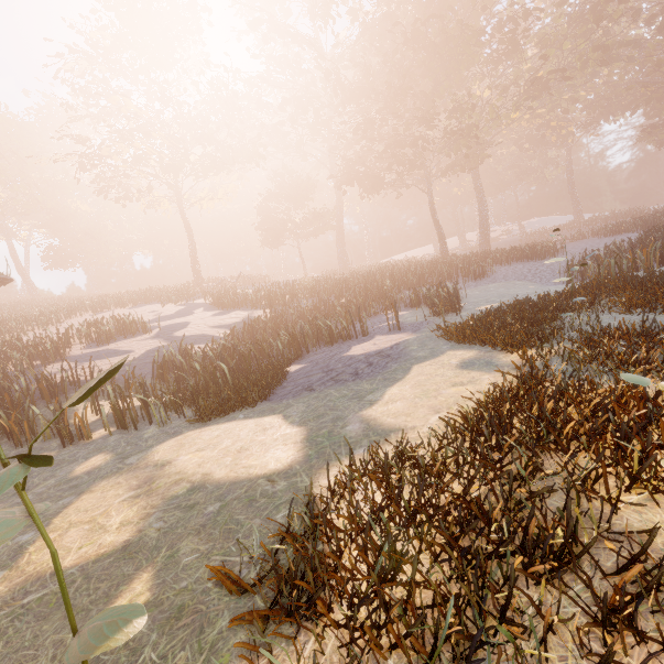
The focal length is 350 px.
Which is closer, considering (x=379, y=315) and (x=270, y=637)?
(x=270, y=637)

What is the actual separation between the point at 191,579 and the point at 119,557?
1245 millimetres

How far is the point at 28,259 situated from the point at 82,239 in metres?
28.8

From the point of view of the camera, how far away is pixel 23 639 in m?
3.12

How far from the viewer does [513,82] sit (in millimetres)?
34699

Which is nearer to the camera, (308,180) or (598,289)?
(598,289)

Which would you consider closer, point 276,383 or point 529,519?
point 529,519

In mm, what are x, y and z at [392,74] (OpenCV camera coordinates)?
(5867, -25034, 34957)

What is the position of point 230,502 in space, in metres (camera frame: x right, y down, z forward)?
(-1.32, 2.23, 4.52)

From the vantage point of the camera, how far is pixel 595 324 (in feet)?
26.2

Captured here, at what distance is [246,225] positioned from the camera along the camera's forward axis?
61797 mm

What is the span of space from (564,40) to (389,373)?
137 ft

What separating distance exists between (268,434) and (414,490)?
3375 mm

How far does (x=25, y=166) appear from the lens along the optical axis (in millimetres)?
52439

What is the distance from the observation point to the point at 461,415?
517 centimetres

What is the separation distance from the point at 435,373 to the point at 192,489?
5.14m

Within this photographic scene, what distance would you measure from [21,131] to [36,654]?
256ft

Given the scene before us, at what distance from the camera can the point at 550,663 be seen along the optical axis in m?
2.03

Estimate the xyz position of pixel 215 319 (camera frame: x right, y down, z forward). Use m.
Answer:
(-7.42, -0.74, 22.27)

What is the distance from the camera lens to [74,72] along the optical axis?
29.7 metres

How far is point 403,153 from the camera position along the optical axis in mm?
31761

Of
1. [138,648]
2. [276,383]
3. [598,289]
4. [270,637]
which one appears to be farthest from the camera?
[598,289]

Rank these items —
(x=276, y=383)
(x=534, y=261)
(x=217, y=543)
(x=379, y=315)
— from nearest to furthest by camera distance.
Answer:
(x=217, y=543)
(x=276, y=383)
(x=379, y=315)
(x=534, y=261)
